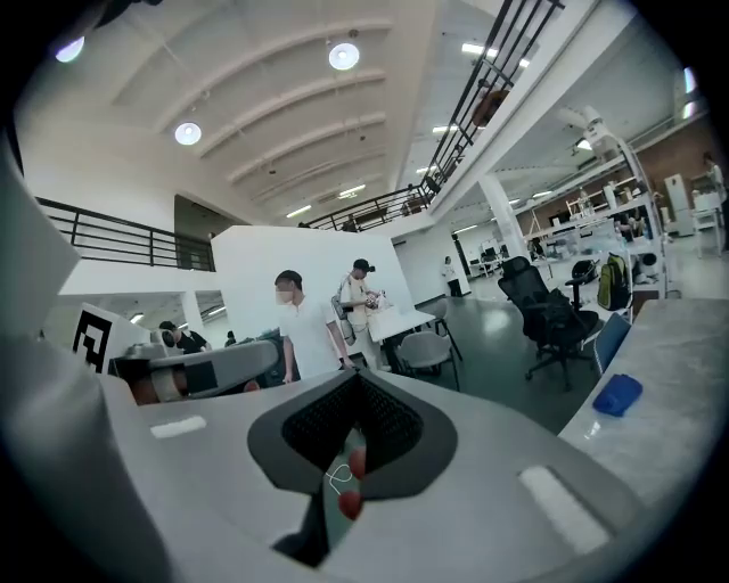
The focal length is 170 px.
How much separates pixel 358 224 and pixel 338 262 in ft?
7.64

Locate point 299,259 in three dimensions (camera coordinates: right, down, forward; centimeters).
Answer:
(-118.2, -49.6, 308.3)

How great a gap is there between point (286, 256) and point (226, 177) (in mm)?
4142

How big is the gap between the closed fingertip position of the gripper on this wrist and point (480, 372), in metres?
2.01

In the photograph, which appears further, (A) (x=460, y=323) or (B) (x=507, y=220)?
(A) (x=460, y=323)

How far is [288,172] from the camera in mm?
4979

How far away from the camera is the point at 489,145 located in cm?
168.3

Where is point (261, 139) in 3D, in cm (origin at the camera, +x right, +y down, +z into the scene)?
(-277.1, -401.4, 346.3)

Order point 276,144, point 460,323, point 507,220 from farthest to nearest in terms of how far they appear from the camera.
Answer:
point 276,144 > point 460,323 > point 507,220

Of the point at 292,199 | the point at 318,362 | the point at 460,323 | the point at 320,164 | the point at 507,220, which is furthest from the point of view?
the point at 292,199

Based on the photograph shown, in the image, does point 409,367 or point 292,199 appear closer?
point 409,367

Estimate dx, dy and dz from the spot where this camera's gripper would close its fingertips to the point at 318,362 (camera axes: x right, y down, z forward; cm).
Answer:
(-33.9, 55.2, 115.7)

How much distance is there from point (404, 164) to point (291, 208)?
4994 mm

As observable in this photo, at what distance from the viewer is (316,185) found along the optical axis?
611.9 cm

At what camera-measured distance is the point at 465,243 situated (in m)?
5.08

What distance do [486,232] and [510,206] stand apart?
3704mm

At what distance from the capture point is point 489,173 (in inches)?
81.83

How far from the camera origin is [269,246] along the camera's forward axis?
3.10 m

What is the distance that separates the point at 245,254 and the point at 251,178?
11.219 feet

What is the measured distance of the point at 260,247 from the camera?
10.193 ft

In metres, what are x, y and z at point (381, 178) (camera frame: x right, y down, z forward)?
(0.819, -4.754, 6.884)

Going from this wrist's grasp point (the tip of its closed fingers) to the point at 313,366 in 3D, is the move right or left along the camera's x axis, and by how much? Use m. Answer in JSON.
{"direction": "left", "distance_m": 0.377}

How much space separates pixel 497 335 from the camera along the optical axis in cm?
198.9

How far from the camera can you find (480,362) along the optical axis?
1620 mm

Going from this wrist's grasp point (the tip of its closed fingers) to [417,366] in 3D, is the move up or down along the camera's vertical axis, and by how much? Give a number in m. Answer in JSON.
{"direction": "down", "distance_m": 0.668}

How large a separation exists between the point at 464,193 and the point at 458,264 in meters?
2.67

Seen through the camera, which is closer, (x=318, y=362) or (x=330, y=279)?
(x=318, y=362)
